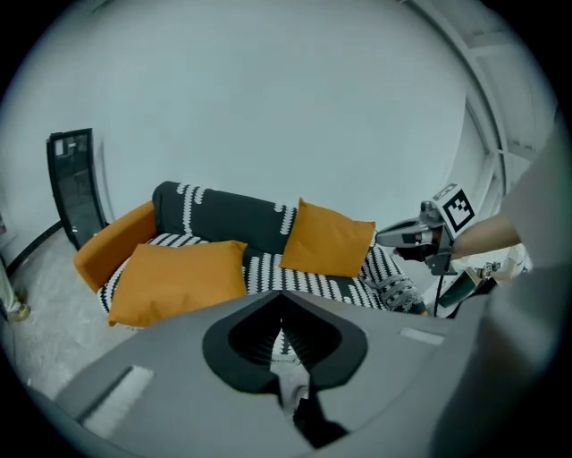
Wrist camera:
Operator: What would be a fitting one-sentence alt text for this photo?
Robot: A wide-angle gripper camera view shows a sofa with cushions and a patterned cover against a plain pale wall.
Operator: How far is the dark backrest near (223, 215) from where the picture was taken?
Robot: 72.2 centimetres.
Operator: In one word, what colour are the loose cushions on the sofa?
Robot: Orange
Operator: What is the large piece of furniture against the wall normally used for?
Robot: Sitting or lounging on
